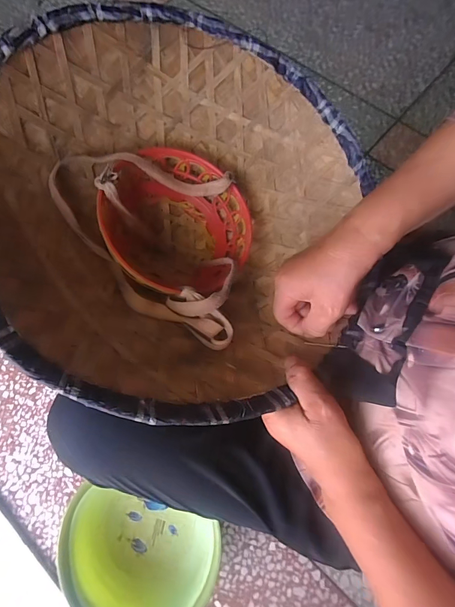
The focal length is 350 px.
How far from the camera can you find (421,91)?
997mm

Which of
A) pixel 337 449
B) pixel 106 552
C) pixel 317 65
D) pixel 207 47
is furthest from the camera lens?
pixel 317 65

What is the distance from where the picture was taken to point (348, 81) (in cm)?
100.5

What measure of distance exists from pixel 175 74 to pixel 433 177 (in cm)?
30.4

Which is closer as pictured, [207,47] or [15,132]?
[15,132]

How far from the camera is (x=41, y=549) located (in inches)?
25.59

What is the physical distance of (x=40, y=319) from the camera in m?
0.273

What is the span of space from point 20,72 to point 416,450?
0.453 meters

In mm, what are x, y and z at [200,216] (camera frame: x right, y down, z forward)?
(-39, -119, 466)

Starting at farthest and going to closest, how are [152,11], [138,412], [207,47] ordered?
[207,47]
[152,11]
[138,412]

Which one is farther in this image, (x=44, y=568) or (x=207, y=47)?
(x=44, y=568)

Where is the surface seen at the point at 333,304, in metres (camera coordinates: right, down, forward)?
(0.088, 0.000, 0.305)

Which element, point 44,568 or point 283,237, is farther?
point 44,568

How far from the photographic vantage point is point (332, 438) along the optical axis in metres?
0.289

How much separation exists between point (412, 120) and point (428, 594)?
3.507ft

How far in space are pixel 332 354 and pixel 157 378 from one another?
168 mm

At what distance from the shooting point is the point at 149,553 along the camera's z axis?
652 mm

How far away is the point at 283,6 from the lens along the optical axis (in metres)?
1.065

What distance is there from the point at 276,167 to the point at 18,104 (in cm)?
29.4

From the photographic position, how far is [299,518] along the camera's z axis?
13.62 inches

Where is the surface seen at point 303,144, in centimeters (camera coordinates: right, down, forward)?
(9.2, -19.9, 43.3)

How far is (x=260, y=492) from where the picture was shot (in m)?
0.343

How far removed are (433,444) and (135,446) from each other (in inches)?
9.41
